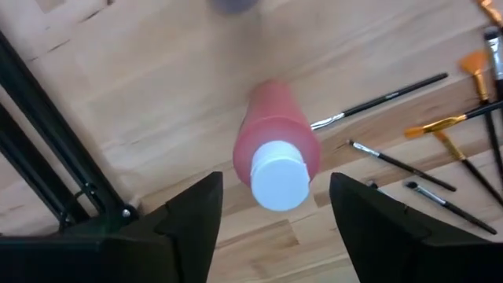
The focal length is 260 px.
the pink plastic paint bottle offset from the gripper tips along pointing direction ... 0.016 m
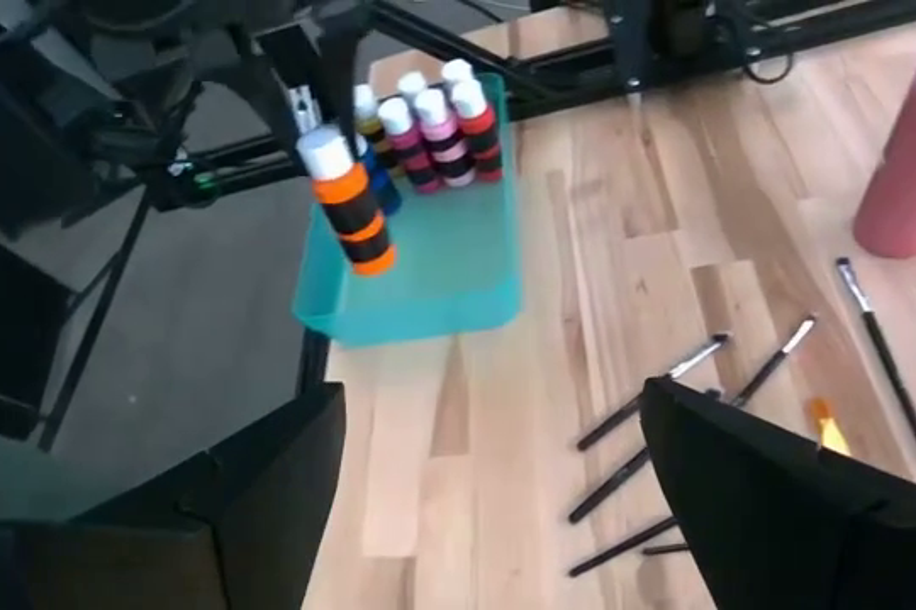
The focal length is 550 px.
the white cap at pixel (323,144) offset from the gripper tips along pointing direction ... 0.222 m
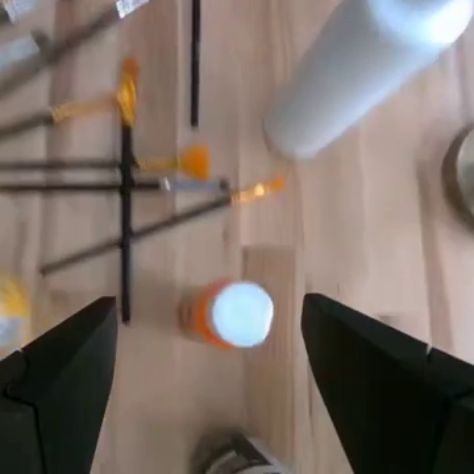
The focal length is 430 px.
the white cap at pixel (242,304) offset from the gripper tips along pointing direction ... 0.062 m
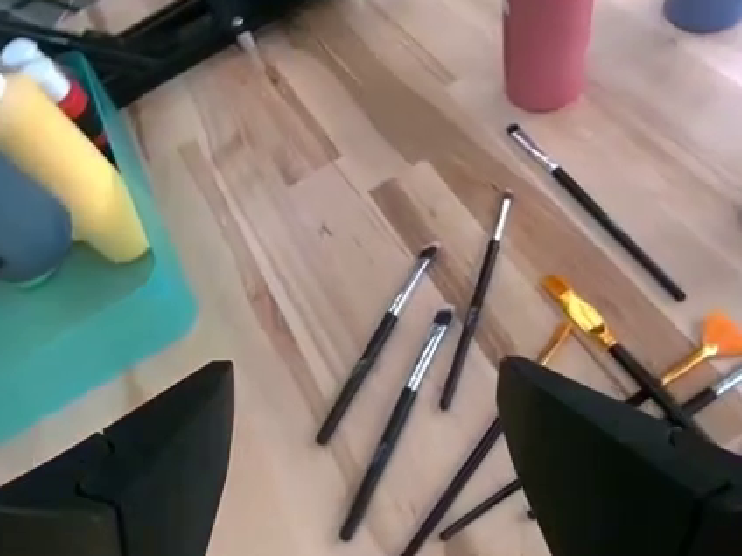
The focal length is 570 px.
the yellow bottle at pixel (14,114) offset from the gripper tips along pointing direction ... 0.217 m
